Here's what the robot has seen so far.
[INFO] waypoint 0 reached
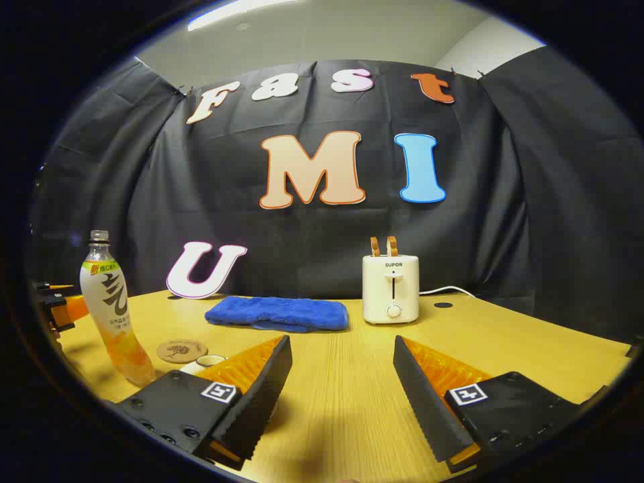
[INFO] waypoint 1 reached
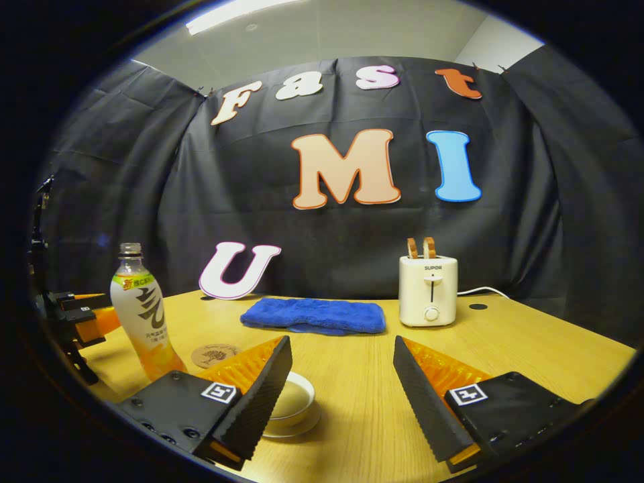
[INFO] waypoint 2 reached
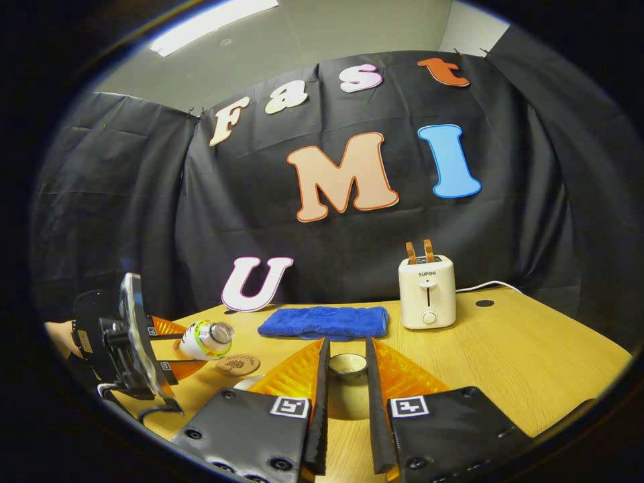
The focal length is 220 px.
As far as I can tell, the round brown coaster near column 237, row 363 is thirty-six centimetres from the camera.
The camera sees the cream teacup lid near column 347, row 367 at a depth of eleven centimetres.
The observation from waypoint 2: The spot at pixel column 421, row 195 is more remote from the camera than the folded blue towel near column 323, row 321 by fifteen centimetres.
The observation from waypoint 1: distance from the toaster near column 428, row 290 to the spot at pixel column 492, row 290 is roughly thirty-nine centimetres
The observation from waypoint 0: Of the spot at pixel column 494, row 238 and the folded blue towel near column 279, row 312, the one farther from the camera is the spot at pixel column 494, row 238.
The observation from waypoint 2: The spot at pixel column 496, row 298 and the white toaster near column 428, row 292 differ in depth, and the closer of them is the white toaster near column 428, row 292.
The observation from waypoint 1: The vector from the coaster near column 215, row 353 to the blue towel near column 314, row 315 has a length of twenty-three centimetres.
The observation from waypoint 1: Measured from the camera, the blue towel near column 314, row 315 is forty-five centimetres away.
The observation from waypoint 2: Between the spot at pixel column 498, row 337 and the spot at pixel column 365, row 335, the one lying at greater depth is the spot at pixel column 365, row 335.
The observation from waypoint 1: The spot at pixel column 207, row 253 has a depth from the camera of ninety-one centimetres.
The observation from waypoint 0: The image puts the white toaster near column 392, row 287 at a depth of forty-three centimetres.
